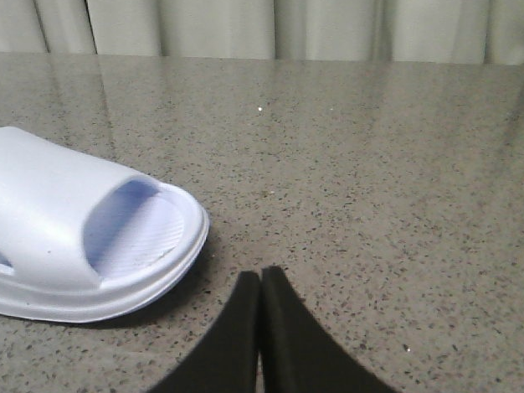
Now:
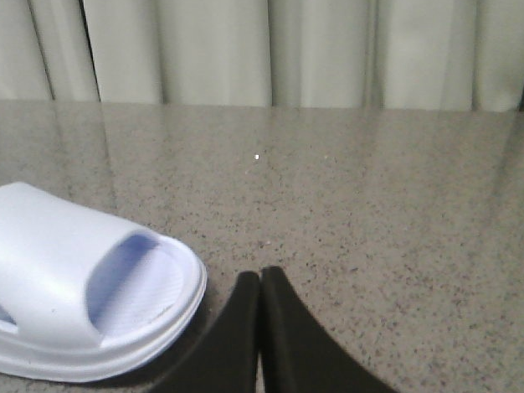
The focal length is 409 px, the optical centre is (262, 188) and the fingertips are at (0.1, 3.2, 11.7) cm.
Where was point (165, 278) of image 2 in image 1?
[166, 224]
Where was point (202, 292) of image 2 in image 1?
[204, 237]
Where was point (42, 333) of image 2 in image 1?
[39, 274]
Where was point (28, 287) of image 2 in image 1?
[22, 229]
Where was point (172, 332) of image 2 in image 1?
[173, 275]
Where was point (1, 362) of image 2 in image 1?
out of view
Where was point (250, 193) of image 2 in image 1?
[253, 145]
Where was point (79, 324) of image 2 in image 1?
[77, 266]
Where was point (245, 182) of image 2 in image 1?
[248, 133]
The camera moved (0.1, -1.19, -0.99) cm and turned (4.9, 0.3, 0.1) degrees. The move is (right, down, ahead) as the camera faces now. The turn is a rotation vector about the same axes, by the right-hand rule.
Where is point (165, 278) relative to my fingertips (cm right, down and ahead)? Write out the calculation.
Match in image 1: (166, 224)
Lens distortion: small
With the camera's turn undone = (166, 224) rotated by (-4.9, -0.3, -0.1) degrees = (163, 260)
Parallax in y = 260 - 278 = -18 px
Pixels from centre = 260 - 188 = 72 px
Depth = (focal length * move down - pixels from centre * move ahead) / parallax = (409 * (-1.19) - 72 * (-0.99)) / (-18) = (-486.71 - (-71.28)) / (-18) = -415.43 / (-18) = 23.1 cm
Right of the camera = (x - centre x) * depth / focal length = (165 - 262) * 23.1 / 409 = -5.5 cm
Down from the camera = (y - centre y) * depth / focal length = (278 - 188) * 23.1 / 409 = 5.1 cm
Offset = (right, down, depth) - fingertips = (-5.5, 5.1, 23.1) - (0.1, 3.2, 11.7) = (-5.6, 1.9, 11.4) cm
Between the fingers? no
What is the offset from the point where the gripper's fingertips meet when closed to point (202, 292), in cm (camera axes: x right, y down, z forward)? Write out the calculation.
Match in image 1: (204, 237)
Lens distortion: small
With the camera's turn undone = (204, 237) rotated by (-4.9, -0.3, -0.1) degrees = (201, 273)
Parallax in y = 273 - 292 = -19 px
Pixels from centre = 273 - 188 = 85 px
Depth = (focal length * move down - pixels from centre * move ahead) / parallax = (409 * (-1.19) - 85 * (-0.99)) / (-19) = (-486.71 - (-84.15)) / (-19) = -402.56 / (-19) = 21.2 cm
Right of the camera = (x - centre x) * depth / focal length = (202 - 262) * 21.2 / 409 = -3.1 cm
Down from the camera = (y - centre y) * depth / focal length = (292 - 188) * 21.2 / 409 = 5.4 cm
Offset = (right, down, depth) - fingertips = (-3.1, 5.4, 21.2) - (0.1, 3.2, 11.7) = (-3.2, 2.2, 9.5) cm
Between the fingers? no
